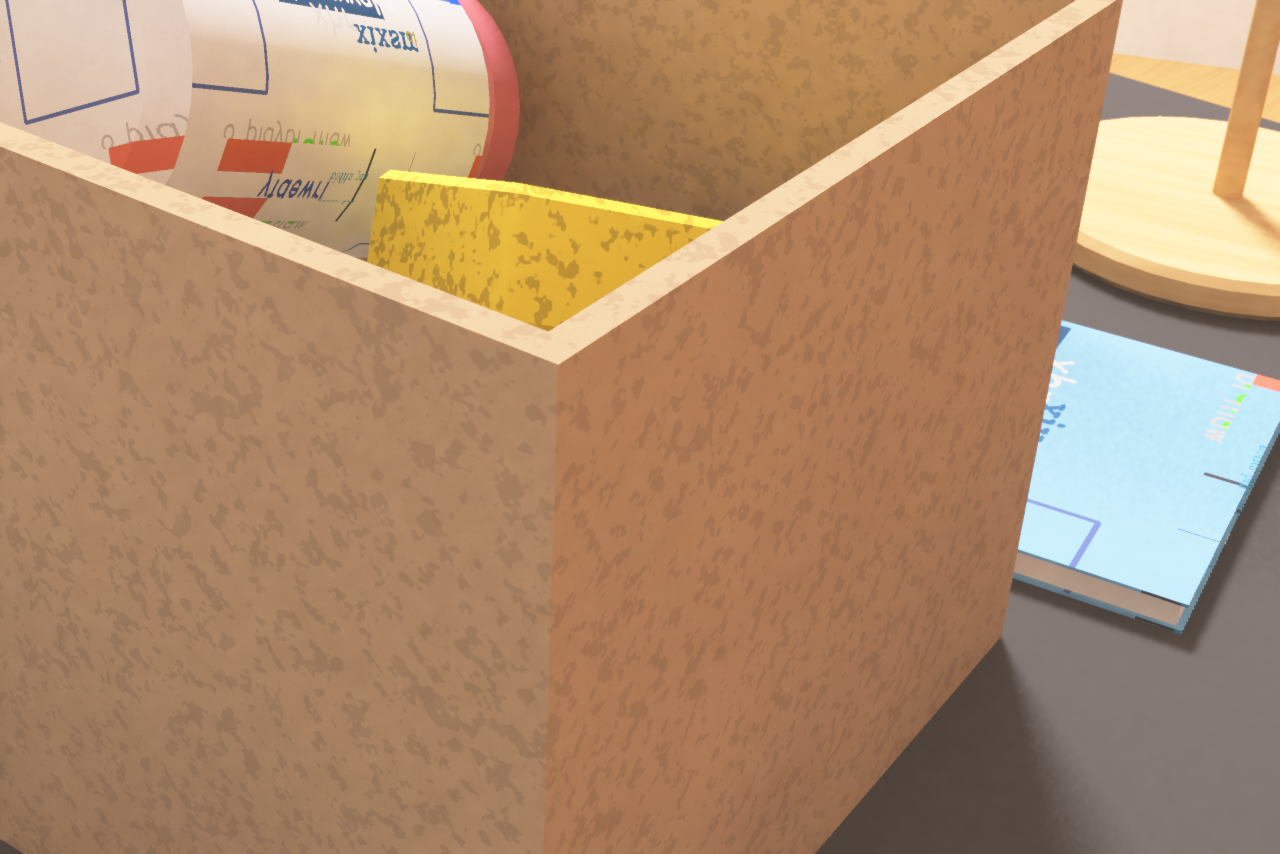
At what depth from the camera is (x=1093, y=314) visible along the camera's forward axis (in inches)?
25.00

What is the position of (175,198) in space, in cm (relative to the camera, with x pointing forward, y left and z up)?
(28.4, 7.1, 3.5)

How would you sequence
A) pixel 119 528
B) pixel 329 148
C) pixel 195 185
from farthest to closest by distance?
pixel 329 148 > pixel 195 185 > pixel 119 528

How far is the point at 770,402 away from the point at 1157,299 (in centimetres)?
37.3

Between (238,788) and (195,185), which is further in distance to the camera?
(195,185)

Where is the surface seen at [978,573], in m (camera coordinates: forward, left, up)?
(0.444, -0.081, -0.035)

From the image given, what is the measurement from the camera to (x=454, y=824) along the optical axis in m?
0.30

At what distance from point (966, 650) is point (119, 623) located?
0.21 metres

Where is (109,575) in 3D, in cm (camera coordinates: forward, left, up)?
(33.2, 9.5, -2.6)

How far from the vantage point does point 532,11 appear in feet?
1.55

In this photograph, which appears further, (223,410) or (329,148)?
(329,148)

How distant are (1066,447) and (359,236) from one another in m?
0.23

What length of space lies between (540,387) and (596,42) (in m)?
0.23

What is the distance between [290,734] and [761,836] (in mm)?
106

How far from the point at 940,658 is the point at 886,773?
0.03 m

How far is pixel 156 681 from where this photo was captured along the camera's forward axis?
338mm

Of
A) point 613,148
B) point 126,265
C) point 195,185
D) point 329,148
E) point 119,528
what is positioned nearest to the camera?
point 126,265

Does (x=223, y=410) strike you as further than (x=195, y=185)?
No

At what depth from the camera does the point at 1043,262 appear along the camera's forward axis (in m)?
0.41

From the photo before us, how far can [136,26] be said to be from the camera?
1.132 ft

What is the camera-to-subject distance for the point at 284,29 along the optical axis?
0.37m

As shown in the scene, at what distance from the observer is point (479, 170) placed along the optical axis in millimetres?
447

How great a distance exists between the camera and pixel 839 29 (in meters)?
0.42
